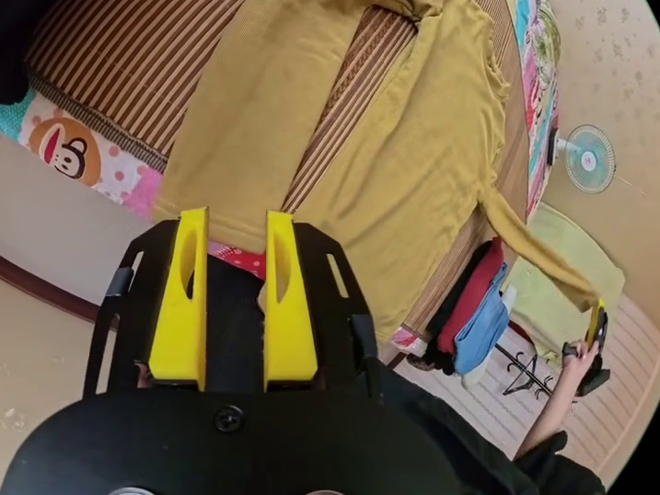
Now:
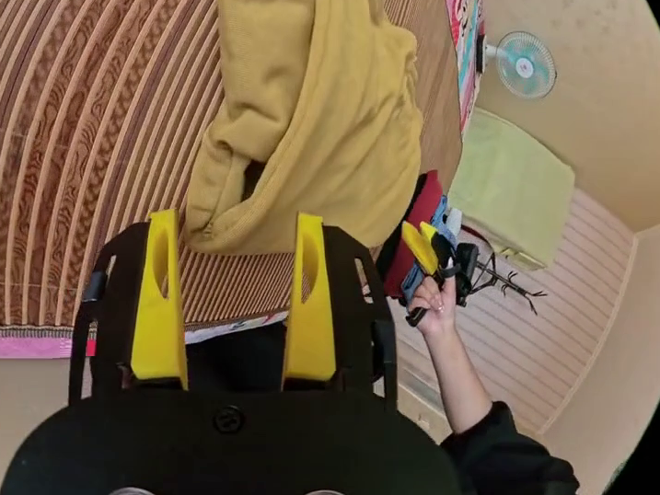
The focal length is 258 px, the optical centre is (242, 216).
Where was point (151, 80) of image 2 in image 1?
[356, 86]
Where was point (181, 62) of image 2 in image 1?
[370, 84]
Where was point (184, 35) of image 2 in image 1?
[374, 71]
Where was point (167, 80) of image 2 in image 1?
[362, 90]
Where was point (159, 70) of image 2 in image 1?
[360, 83]
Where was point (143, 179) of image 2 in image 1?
[337, 137]
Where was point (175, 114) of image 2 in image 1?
[361, 109]
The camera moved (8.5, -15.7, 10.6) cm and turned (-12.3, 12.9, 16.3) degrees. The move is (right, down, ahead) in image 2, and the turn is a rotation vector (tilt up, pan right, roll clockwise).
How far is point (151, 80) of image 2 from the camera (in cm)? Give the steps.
Match in image 1: (356, 86)
Lens distortion: too large to triangulate
Depth ≈ 15.6 cm
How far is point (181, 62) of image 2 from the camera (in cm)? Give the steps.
Match in image 1: (370, 84)
Lens distortion: too large to triangulate
Depth ≈ 16.2 cm
